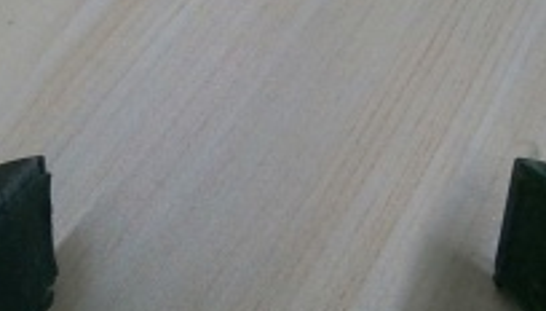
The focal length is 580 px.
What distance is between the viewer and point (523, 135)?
0.397 feet

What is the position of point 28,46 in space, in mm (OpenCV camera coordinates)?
(-54, -24, 122)

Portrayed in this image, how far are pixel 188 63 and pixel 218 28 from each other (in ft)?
0.038

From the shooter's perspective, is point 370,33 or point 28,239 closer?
point 28,239

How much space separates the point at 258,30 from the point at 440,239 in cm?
5.8

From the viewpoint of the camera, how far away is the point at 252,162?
113 mm

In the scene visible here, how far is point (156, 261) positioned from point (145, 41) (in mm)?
50

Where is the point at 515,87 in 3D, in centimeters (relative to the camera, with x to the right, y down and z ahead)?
(5.1, -1.4, 12.6)

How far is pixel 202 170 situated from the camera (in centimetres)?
11.1

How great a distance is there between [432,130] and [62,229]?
0.075 m

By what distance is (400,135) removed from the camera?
119 mm

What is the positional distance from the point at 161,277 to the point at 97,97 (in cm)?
4.1

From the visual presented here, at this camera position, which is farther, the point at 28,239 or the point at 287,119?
the point at 287,119

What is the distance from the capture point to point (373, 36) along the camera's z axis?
130 millimetres

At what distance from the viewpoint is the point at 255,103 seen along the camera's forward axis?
12.0cm

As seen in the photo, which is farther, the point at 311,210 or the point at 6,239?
the point at 311,210

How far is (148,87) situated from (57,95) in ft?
0.062

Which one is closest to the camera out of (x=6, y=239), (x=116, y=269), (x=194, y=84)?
(x=6, y=239)

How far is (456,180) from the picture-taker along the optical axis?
4.51 inches

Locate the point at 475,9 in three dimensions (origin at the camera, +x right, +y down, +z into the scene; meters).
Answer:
(0.046, -0.033, 0.137)

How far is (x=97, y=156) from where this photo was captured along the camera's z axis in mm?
111

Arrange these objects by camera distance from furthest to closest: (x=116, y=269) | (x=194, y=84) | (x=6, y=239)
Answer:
(x=194, y=84) → (x=116, y=269) → (x=6, y=239)

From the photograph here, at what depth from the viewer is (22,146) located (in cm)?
11.1
